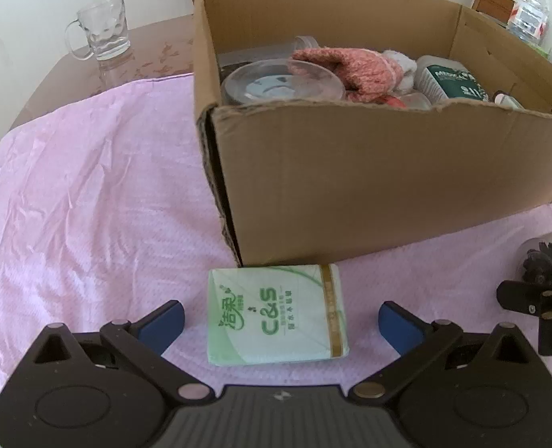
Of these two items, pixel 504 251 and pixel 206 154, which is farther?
pixel 504 251

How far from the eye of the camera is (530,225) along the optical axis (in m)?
0.176

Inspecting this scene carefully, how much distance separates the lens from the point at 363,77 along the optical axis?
158 mm

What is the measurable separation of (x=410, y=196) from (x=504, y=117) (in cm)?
5.3

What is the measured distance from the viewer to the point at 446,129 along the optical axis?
0.273ft

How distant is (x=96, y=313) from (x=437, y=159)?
18.4 cm

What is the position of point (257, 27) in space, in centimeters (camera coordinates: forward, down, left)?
(22.6, -17.7, 1.8)

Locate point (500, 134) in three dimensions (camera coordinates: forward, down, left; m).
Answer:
(0.088, -0.036, -0.087)

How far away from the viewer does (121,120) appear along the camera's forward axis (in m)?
0.242

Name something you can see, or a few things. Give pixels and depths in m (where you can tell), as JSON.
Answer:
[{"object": "glass mug", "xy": [101, 28]}, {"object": "pink tablecloth", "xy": [85, 204], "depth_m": 0.185}, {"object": "cardboard box", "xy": [365, 184], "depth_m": 0.103}]

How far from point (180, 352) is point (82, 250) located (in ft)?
0.313

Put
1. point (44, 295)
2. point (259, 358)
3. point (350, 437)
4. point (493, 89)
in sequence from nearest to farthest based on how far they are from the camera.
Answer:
point (350, 437), point (259, 358), point (44, 295), point (493, 89)

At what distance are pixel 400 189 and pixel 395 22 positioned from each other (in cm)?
24.6

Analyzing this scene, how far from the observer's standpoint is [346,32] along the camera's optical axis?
9.61 inches

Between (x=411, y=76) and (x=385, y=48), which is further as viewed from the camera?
(x=385, y=48)

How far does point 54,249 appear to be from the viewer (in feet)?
0.536

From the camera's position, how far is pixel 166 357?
5.25 inches

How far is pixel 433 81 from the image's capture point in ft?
0.731
